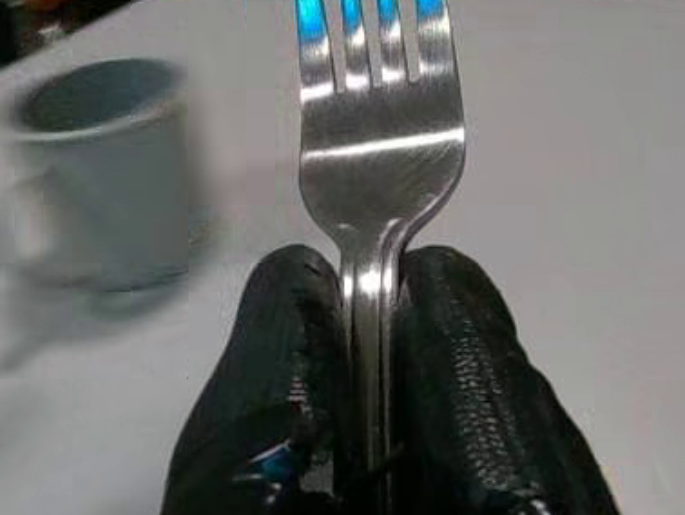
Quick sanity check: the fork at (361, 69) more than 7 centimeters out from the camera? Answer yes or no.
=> yes
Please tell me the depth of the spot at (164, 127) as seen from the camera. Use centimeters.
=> 28.3 centimeters
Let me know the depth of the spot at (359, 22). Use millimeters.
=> 119 millimeters
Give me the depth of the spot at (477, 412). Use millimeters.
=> 65 millimeters
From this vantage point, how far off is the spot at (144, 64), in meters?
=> 0.324 meters
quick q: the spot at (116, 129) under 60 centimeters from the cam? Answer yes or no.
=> yes
